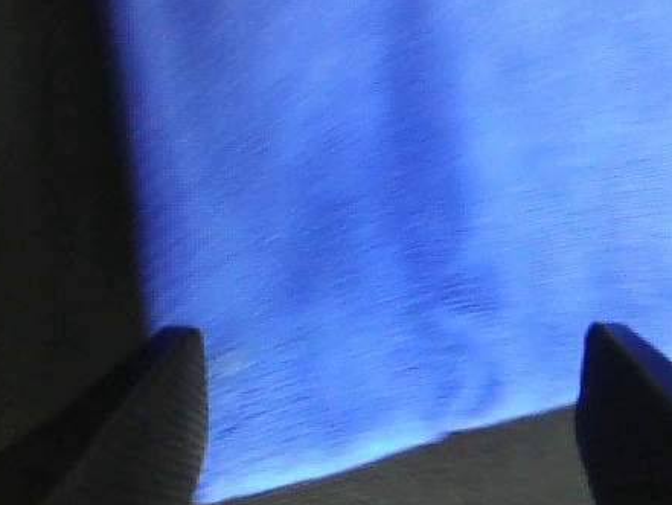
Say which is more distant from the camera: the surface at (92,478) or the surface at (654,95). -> The surface at (654,95).
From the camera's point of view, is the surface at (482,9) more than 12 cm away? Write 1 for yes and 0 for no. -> 1
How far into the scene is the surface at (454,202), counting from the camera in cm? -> 19.9 cm.
